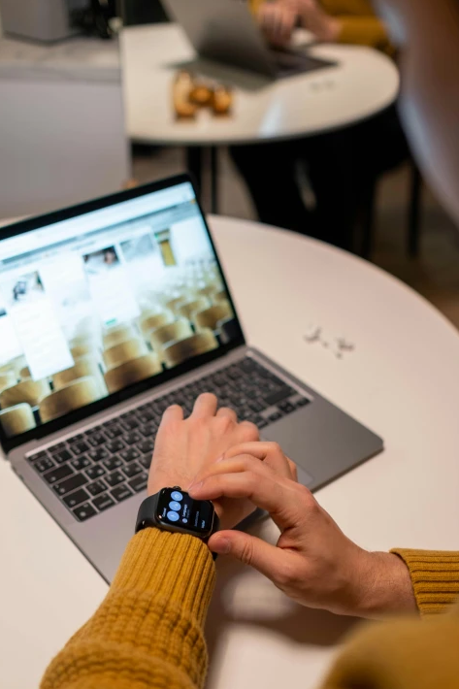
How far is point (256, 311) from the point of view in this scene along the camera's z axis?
3.59ft

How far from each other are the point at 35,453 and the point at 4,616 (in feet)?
0.67

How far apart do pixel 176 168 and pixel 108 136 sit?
178cm

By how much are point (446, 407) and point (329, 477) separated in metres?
0.22

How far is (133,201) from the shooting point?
0.90 metres

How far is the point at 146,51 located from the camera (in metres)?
2.18

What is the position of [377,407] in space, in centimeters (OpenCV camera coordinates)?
(19, 8, 90)

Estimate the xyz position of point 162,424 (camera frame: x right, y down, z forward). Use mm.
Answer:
(-74, 88, 768)

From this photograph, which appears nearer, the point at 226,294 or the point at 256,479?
the point at 256,479

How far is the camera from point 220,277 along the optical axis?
37.5 inches

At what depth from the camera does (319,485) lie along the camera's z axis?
0.77 metres

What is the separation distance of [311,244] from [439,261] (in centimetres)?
155

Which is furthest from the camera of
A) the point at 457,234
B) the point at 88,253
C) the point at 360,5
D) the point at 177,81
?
the point at 457,234

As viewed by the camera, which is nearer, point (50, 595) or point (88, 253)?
point (50, 595)

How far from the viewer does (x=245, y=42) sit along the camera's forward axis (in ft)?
6.11

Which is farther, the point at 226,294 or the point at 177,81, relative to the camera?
the point at 177,81

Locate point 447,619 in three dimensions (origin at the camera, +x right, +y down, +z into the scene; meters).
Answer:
(0.12, 0.15, 0.39)

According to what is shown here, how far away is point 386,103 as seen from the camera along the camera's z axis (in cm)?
180

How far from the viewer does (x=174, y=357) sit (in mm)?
919

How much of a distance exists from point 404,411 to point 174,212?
0.40m

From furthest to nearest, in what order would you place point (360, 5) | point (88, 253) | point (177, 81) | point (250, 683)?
point (360, 5) > point (177, 81) > point (88, 253) > point (250, 683)

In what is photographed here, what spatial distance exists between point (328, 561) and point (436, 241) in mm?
2386

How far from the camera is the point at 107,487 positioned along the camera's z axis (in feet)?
2.45
